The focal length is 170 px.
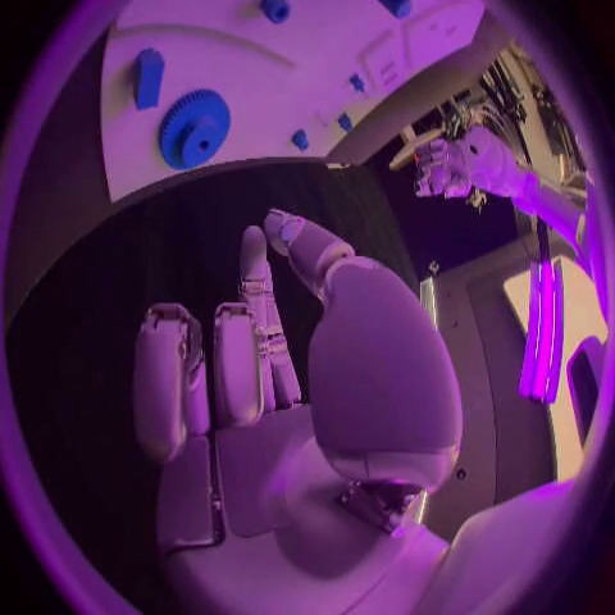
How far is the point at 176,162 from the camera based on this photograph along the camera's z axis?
96mm

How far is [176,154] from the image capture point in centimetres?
9.0

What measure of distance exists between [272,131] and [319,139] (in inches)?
5.16

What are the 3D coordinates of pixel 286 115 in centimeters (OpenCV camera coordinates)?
(-2.0, -18.0, 15.4)

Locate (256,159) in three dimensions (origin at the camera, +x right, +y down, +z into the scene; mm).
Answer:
(-64, -163, 199)

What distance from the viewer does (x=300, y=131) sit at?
7.71 inches

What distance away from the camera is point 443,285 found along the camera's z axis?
6.962ft

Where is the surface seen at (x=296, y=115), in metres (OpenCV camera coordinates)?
(-0.008, -0.191, 0.164)

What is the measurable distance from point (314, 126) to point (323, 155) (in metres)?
0.142

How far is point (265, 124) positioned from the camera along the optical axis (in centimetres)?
14.9

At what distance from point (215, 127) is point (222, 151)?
0.059m

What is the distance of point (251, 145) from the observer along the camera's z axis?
0.546 ft

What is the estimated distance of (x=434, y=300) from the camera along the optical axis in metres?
2.157

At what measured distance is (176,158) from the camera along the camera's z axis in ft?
0.304

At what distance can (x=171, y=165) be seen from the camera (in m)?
0.097
